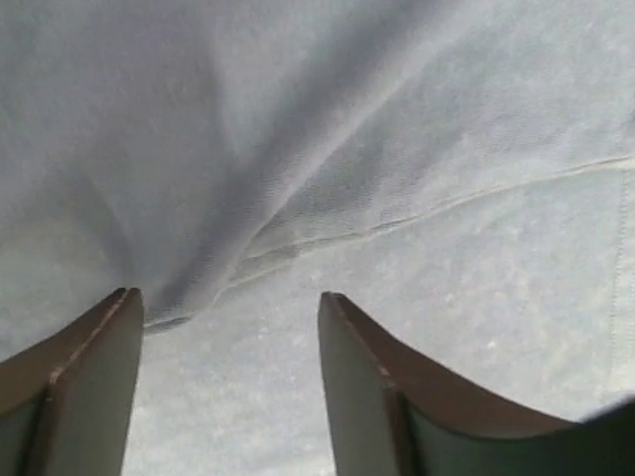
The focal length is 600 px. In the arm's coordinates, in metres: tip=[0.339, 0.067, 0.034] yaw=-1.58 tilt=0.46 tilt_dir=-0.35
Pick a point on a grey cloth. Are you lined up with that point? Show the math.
Grey cloth: pixel (240, 91)
Where the gripper would land: (215, 263)
Error right in the picture ≈ 0.007 m
Error up in the picture ≈ 0.049 m
Picture right, in the arm's axes = (cos(yaw), sin(yaw)) = (cos(-1.58), sin(-1.58)) = (-0.009, -1.000)
Picture up, in the arm's axes = (-sin(yaw), cos(yaw)) = (1.000, -0.009)
Move = error right × picture right + error up × picture up = 0.007 × (-0.009, -1.000) + 0.049 × (1.000, -0.009) = (0.049, -0.007) m
Target = tip + move = (0.339, 0.067) + (0.049, -0.007) = (0.388, 0.060) m
Distance to move = √(0.049² + (-0.007)²) = 0.049 m
Lined up (within 0.02 m)? 0.049 ≥ 0.02, so no
